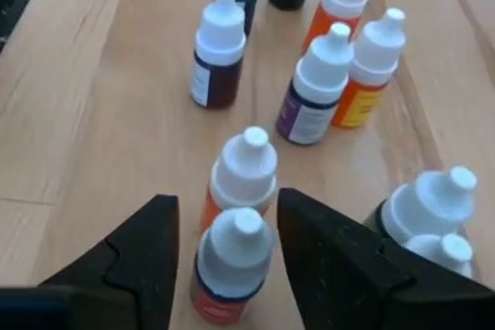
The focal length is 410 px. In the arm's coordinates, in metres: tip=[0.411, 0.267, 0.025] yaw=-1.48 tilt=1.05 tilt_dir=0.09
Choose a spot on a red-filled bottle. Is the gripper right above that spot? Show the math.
Red-filled bottle: at (229, 265)
Going straight down, the gripper lands at: (229, 203)
Offset right in the picture ≈ -0.002 m
Offset up in the picture ≈ -0.018 m
Picture right, in the arm's axes = (cos(yaw), sin(yaw)) = (cos(-1.48), sin(-1.48)) = (0.091, -0.996)
Picture up, in the arm's axes = (-sin(yaw), cos(yaw)) = (0.996, 0.091)
Move = offset right · picture right + offset up · picture up = -0.002 · (0.091, -0.996) + (-0.018) · (0.996, 0.091) = (-0.018, 0.000) m
Goal = tip + move = (0.411, 0.267) + (-0.018, 0.000) = (0.393, 0.267) m
Length of the move = √((-0.018)² + 0.000²) = 0.018 m
Lined up (within 0.02 m)? 0.018 < 0.02, so yes
